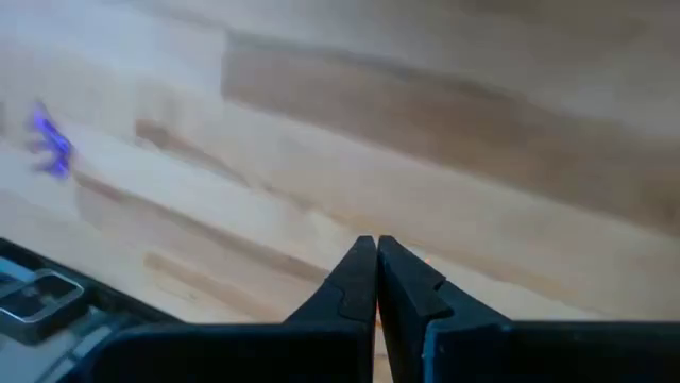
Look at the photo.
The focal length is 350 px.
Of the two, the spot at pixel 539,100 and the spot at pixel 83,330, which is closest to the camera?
The spot at pixel 539,100.

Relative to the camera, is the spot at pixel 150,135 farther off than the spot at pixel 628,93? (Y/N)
Y.

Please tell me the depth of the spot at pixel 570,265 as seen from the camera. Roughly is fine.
19 cm.

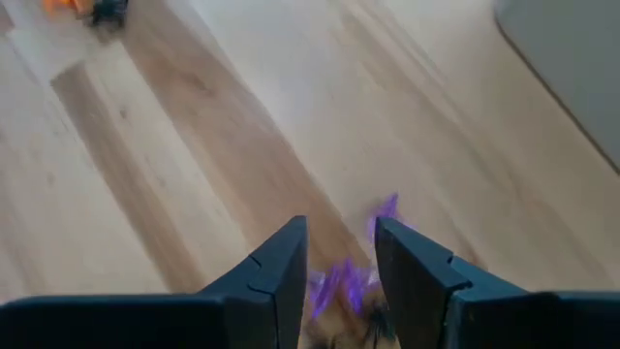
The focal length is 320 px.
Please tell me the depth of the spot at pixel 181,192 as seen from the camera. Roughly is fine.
16 cm.

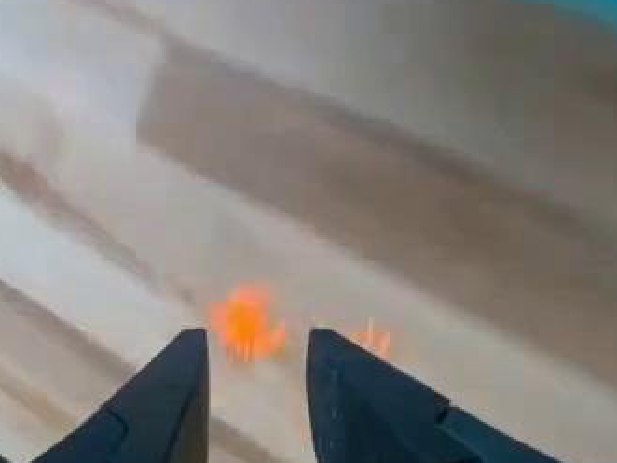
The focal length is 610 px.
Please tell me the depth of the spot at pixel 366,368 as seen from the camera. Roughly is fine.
9 cm.

